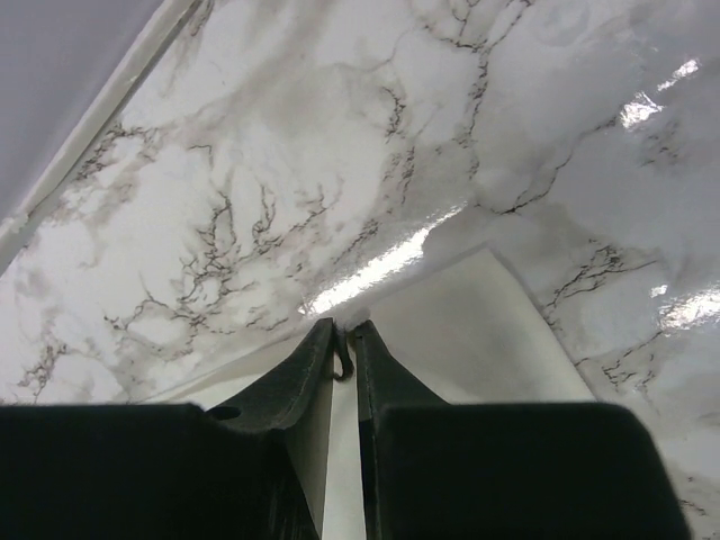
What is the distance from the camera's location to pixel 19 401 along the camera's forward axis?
0.39 meters

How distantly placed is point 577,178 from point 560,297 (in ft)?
0.15

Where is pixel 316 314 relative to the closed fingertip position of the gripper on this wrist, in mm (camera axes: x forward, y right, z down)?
(78, -18, 2)

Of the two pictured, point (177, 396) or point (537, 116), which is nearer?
point (537, 116)

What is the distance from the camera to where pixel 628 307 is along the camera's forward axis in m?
0.17

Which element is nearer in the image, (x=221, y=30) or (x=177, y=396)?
(x=221, y=30)

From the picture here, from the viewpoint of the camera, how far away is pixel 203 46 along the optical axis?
20.7 cm

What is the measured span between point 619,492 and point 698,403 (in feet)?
0.58

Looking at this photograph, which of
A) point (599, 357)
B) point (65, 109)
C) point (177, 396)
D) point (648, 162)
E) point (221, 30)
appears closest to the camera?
point (648, 162)

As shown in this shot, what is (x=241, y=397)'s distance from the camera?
0.09 metres

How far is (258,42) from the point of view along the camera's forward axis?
0.639 feet

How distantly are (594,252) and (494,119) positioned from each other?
0.205 ft

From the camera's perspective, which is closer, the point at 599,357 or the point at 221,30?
the point at 599,357

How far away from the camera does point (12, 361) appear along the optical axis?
1.231ft

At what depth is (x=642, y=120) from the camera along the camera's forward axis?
147 mm

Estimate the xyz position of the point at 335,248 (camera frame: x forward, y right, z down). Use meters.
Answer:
(0.210, -0.013, -0.012)

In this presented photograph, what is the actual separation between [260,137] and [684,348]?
19.7 cm

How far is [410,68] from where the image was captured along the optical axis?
17.2cm

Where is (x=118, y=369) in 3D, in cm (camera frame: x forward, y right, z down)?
(31.4, -17.5, 7.0)

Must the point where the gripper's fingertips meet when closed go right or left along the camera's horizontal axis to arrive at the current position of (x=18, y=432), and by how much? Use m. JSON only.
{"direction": "left", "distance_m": 0.020}

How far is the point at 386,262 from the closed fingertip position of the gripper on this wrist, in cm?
6.0

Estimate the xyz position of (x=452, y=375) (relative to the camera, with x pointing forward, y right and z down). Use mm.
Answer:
(204, 41, 47)

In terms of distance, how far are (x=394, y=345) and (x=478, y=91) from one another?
0.384ft

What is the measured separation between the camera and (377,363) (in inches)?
4.04

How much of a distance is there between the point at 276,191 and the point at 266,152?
0.062 ft

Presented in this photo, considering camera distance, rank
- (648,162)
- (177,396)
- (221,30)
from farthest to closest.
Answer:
1. (177,396)
2. (221,30)
3. (648,162)

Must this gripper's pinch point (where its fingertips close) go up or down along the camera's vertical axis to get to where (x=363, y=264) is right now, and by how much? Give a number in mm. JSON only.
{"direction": "up", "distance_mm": 23}
